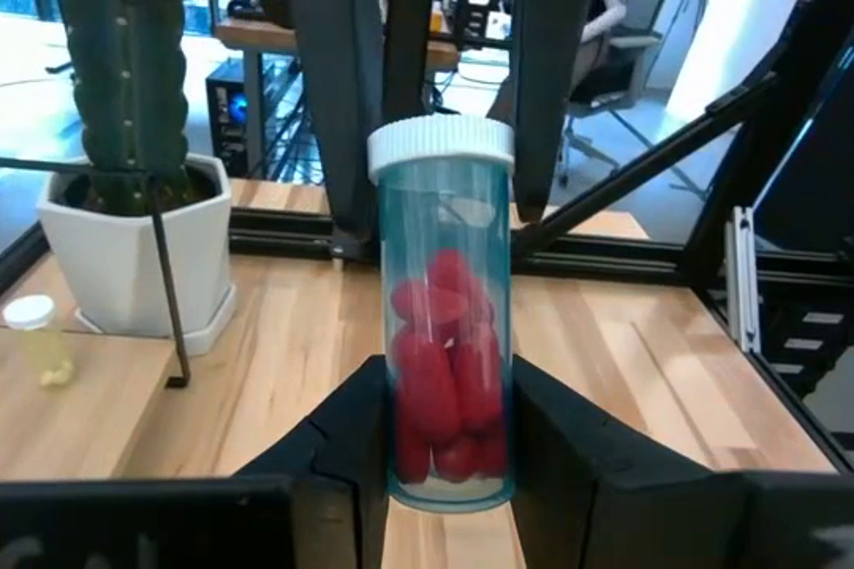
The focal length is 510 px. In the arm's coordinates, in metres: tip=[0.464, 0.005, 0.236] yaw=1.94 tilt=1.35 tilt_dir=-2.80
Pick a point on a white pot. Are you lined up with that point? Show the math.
White pot: pixel (143, 237)
Going straight down, the gripper lands at: (438, 378)
Gap right in the image ≈ -0.171 m
Gap up in the image ≈ 0.229 m
Image right, in the arm's axes = (cos(yaw), sin(yaw)) = (cos(1.94), sin(1.94)) = (-0.361, 0.933)
Image up, in the arm's axes = (-sin(yaw), cos(yaw)) = (-0.933, -0.361)
Move = gap right * image right + gap up * image up = -0.171 * (-0.361, 0.933) + 0.229 * (-0.933, -0.361) = (-0.152, -0.242) m
Target = tip + move = (0.464, 0.005) + (-0.152, -0.242) = (0.312, -0.237) m
Length of the move = sqrt((-0.152)^2 + (-0.242)^2) = 0.286 m
Lined up (within 0.02 m)? 0.286 >= 0.02, so no
